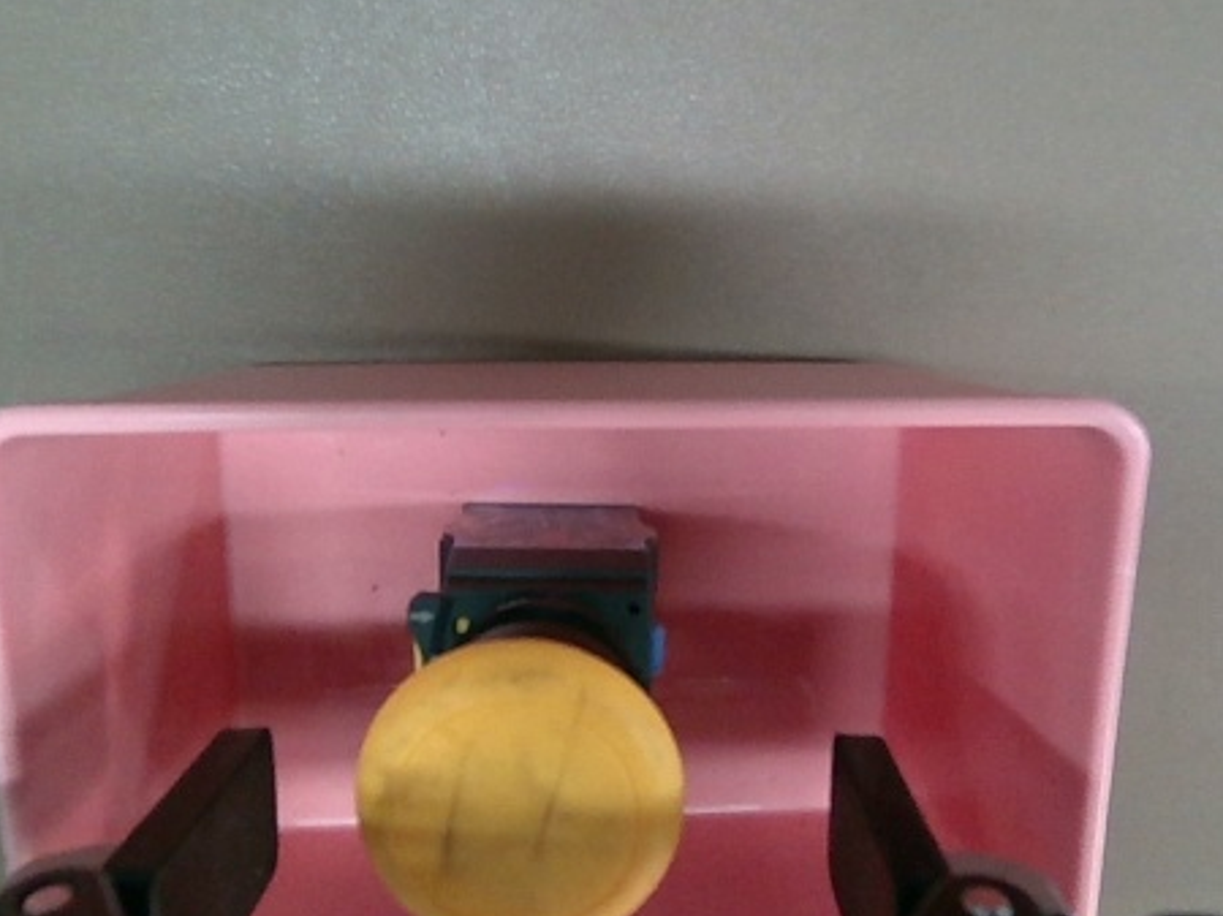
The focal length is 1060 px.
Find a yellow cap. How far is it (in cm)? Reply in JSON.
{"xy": [520, 789], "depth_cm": 11.9}
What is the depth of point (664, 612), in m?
0.206
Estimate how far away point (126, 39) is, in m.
0.179
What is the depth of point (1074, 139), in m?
0.195
